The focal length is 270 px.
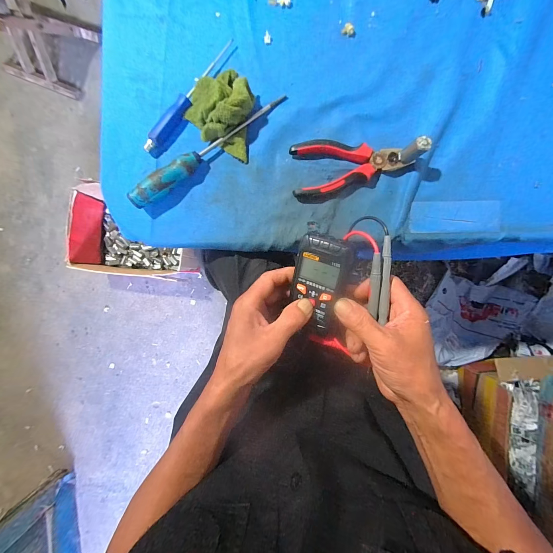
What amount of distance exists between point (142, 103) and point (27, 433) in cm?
134.3

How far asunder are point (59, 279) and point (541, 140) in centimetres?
137.8

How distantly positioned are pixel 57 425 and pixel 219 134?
1305mm

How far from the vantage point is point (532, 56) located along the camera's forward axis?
353mm

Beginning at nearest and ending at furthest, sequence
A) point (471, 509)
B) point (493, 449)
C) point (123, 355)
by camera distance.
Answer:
point (471, 509), point (493, 449), point (123, 355)

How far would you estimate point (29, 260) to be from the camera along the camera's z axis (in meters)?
1.07

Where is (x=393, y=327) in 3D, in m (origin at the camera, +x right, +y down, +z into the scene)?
(0.117, 0.051, 0.273)

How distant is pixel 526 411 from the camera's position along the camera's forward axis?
0.70 metres

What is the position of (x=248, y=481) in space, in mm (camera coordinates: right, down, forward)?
(-31, 225, 299)

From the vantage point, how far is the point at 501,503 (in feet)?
0.79

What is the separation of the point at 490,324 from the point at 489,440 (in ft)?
1.11

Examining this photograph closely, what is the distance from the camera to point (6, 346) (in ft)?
3.43

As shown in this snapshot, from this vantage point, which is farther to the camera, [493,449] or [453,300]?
[453,300]

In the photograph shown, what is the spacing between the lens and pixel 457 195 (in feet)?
1.18

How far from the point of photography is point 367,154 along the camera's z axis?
1.146 feet

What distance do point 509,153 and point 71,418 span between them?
146.9 cm

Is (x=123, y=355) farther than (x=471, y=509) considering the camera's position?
Yes

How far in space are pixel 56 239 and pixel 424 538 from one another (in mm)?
1349

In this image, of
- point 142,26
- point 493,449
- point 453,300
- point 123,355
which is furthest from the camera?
point 123,355

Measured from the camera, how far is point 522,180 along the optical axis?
1.160ft

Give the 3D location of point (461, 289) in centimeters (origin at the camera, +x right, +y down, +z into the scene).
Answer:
(64.5, 4.4, 94.7)

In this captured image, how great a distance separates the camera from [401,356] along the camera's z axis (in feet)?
0.83

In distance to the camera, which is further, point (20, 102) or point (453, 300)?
point (20, 102)
